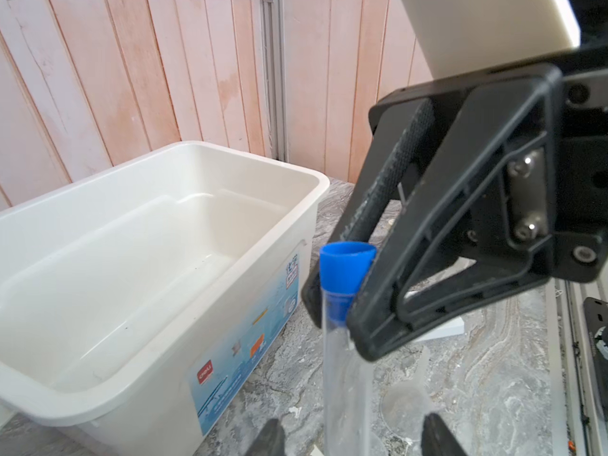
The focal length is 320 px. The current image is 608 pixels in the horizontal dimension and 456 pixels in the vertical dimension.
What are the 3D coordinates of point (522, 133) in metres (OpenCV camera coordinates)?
(0.068, -0.027, 0.092)

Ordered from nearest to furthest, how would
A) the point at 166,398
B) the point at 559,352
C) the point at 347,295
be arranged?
the point at 347,295
the point at 166,398
the point at 559,352

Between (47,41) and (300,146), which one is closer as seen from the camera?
(47,41)

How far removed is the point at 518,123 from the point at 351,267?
2.40 inches

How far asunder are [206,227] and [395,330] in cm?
47.9

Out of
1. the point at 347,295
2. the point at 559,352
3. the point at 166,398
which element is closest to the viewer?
the point at 347,295

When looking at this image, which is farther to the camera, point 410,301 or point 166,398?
point 166,398

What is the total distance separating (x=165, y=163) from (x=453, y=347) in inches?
17.66

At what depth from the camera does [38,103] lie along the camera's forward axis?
49.5cm

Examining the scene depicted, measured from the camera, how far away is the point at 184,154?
18.96 inches

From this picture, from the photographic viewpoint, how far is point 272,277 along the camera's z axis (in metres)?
0.34

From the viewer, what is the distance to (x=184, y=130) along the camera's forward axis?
2.264 feet

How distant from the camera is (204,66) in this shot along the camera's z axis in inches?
27.23

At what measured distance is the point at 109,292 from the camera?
422mm

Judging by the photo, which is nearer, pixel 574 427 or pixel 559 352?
pixel 574 427

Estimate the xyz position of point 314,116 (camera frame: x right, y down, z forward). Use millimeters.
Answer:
(34, -263, 847)

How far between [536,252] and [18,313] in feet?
1.42

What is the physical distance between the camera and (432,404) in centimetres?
33.8

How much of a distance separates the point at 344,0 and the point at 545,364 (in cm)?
72.9

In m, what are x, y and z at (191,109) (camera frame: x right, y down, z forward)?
(-0.214, -0.215, 0.692)

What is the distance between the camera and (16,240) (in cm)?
33.9

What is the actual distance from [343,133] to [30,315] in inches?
26.40

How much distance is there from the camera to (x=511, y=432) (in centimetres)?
30.6
